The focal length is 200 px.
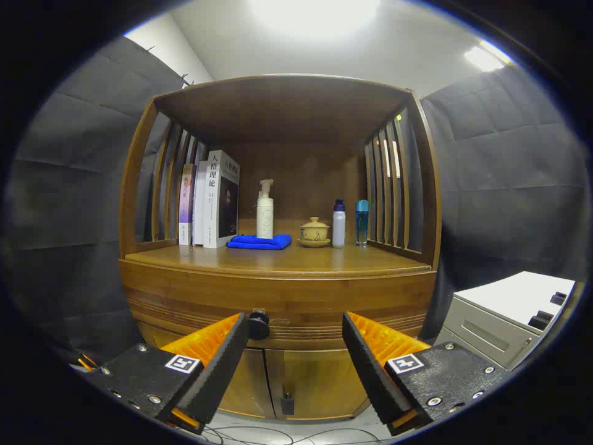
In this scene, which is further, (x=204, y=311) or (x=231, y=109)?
(x=231, y=109)

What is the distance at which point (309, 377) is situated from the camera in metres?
0.252

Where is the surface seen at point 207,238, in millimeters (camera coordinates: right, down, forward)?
(-207, 41, 441)

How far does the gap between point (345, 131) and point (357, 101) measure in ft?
0.567

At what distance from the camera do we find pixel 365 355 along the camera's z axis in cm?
7.8

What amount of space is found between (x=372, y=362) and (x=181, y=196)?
0.529 metres

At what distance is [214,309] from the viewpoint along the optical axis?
0.261 m

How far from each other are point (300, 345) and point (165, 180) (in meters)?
0.486

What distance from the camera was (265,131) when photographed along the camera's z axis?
20.77 inches

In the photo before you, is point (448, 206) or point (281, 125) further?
point (448, 206)

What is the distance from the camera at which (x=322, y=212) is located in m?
0.623

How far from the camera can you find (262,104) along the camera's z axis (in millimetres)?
368

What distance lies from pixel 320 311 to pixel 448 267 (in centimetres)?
94.2

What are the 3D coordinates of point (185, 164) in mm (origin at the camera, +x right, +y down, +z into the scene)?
(-292, -178, 456)

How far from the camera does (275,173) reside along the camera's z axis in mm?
623

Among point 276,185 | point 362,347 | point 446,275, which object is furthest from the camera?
point 446,275

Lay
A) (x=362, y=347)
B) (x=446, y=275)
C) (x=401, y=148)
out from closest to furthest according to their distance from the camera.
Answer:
(x=362, y=347)
(x=401, y=148)
(x=446, y=275)

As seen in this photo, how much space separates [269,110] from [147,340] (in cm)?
63.9

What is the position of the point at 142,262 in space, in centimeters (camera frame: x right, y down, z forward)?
(-26.6, 7.7, 26.8)

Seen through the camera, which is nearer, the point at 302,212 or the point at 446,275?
the point at 302,212

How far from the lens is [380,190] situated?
50.7 cm

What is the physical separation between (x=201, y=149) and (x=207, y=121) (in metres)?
0.165

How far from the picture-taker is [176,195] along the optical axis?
1.467 ft
